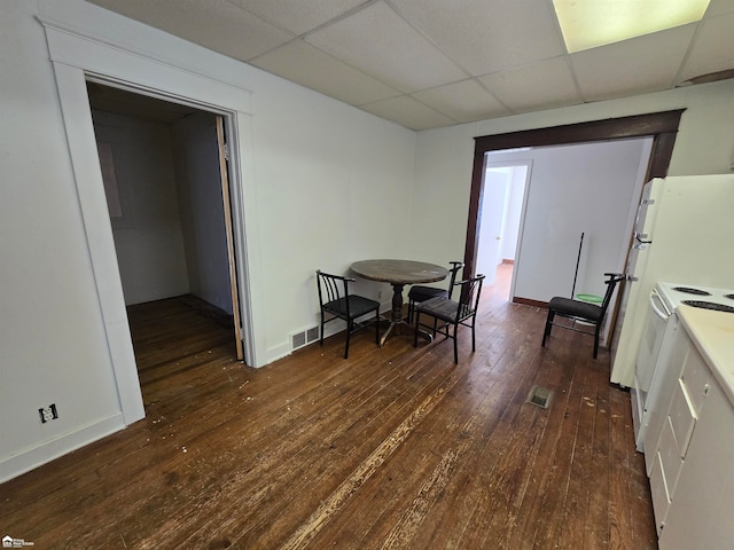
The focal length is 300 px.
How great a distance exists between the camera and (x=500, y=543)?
1.30 meters

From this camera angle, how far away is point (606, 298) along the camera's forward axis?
9.02 ft

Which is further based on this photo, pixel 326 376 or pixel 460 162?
pixel 460 162

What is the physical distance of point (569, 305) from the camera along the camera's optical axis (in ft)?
9.83

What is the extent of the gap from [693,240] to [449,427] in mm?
2060

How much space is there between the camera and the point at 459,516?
141cm

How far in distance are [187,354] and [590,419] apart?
331 cm

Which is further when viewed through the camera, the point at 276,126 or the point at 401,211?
the point at 401,211

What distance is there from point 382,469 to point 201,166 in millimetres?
3791

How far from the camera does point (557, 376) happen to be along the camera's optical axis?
258 centimetres

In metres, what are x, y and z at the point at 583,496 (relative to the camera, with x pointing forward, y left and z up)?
(1.51, -1.10, -1.13)

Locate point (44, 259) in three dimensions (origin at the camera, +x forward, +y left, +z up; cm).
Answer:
(151, 164, 8)

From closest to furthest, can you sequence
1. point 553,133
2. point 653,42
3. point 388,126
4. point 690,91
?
point 653,42, point 690,91, point 553,133, point 388,126

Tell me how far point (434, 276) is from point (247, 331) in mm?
1779

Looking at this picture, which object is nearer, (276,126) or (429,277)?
(276,126)

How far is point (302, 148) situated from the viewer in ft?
8.56

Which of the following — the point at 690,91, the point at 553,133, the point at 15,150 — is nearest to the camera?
the point at 15,150

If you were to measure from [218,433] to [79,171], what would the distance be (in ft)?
5.47

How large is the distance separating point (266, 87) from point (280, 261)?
4.49 ft

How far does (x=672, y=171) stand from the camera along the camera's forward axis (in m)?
2.43

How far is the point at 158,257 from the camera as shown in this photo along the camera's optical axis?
4.24 metres

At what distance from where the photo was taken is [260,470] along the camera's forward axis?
1.63 metres

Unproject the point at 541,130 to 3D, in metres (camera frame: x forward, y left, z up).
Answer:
(3.01, -1.77, 1.47)
